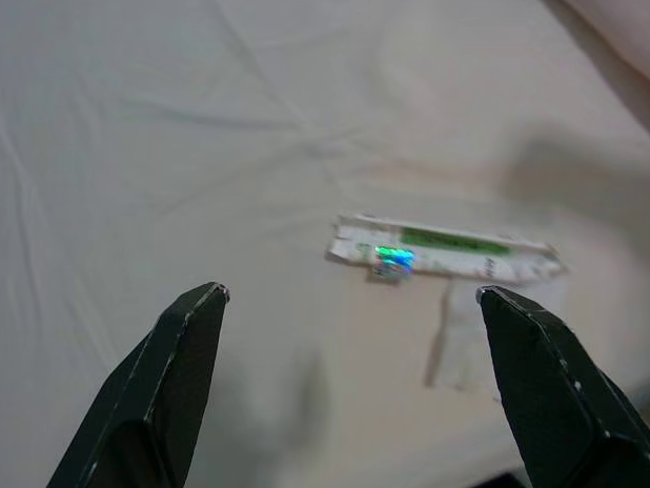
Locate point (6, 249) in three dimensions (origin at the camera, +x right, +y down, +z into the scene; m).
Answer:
(-0.296, 0.005, 0.399)

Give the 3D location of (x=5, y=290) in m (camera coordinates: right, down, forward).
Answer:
(-0.284, 0.042, 0.382)

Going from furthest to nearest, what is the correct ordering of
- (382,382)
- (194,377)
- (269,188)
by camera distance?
(269,188) > (382,382) > (194,377)

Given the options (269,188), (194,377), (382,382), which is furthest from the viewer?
(269,188)

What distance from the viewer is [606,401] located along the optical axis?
0.221 ft

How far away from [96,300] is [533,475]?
0.354m

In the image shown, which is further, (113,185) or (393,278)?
(113,185)

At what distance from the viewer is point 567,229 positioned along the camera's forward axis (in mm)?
277

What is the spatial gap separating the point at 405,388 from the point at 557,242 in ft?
0.448

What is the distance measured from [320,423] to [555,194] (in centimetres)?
21.8

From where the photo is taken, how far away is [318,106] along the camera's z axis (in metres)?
0.364

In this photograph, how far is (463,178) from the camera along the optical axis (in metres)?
0.307

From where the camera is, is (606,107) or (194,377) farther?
(606,107)

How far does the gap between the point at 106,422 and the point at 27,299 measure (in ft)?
1.249

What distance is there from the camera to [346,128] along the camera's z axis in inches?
13.70

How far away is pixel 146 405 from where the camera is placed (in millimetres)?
67

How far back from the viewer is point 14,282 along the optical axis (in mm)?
383

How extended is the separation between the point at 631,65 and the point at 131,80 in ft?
1.436

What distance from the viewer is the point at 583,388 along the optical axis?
0.070 meters

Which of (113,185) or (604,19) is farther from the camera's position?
(113,185)

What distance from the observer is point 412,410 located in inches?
10.35

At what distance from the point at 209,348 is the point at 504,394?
0.068 meters

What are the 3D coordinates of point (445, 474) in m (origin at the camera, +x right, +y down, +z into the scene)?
(0.071, 0.137, 0.252)
